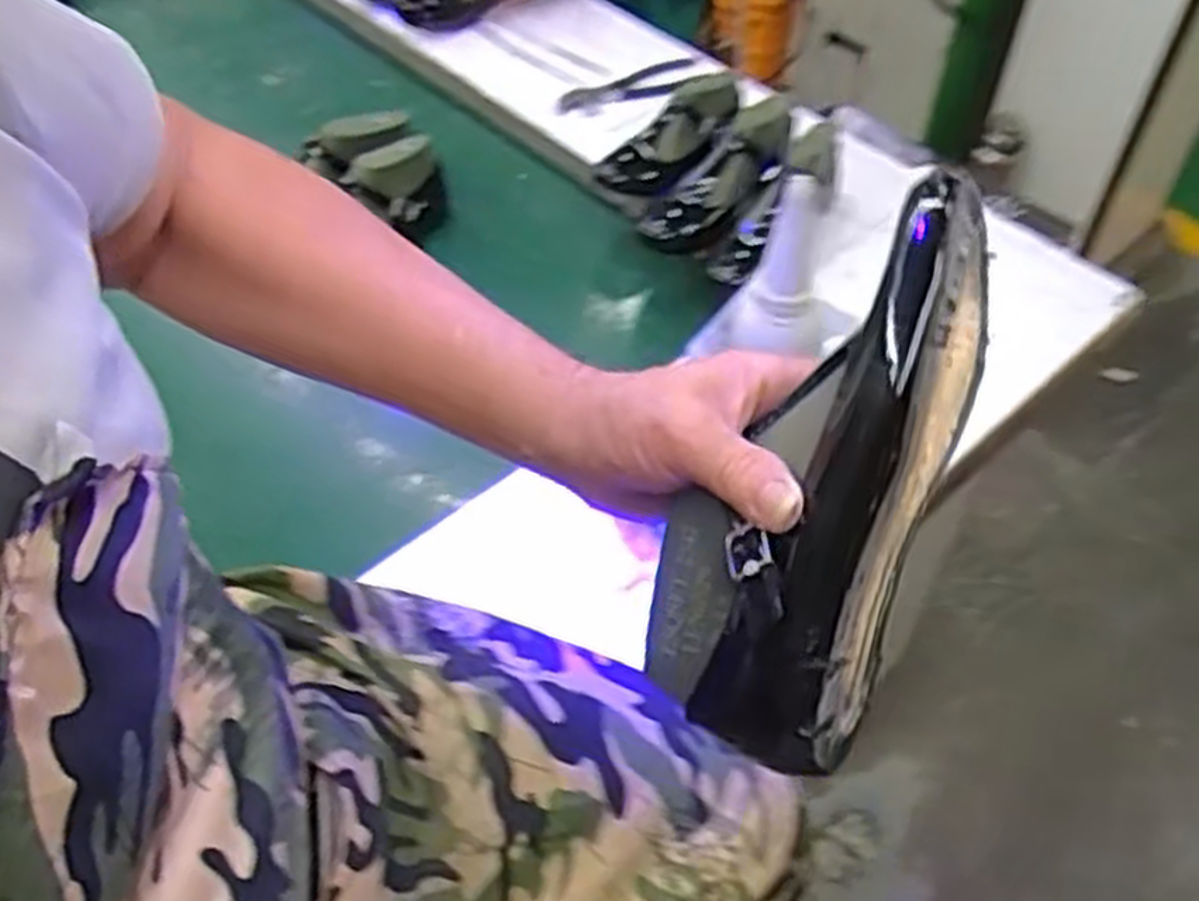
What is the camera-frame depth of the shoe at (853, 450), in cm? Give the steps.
Edges: (939, 168), (736, 747)
Physical size parallel to the image plane ≈ 24.4 cm
Apparent size = √((939 - 736)² + (747 - 168)²) = 614 px
Focal length ≈ 1080 px
Depth = focal length × physical size / apparent size = 1080 × 24.4 / 614 = 42.9 cm
